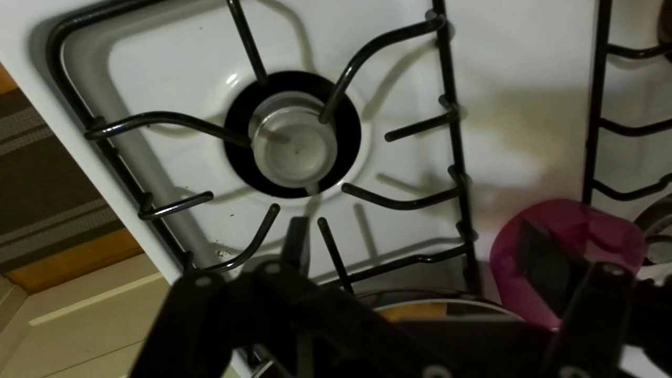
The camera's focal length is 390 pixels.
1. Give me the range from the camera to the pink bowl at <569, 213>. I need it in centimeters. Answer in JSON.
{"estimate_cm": 31.7}
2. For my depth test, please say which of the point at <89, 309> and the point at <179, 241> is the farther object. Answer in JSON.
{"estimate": "point at <89, 309>"}
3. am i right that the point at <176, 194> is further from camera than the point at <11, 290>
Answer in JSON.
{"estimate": false}
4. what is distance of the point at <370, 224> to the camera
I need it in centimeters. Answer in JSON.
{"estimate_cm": 34.0}
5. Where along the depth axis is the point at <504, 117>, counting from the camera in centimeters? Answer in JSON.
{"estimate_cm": 27.8}
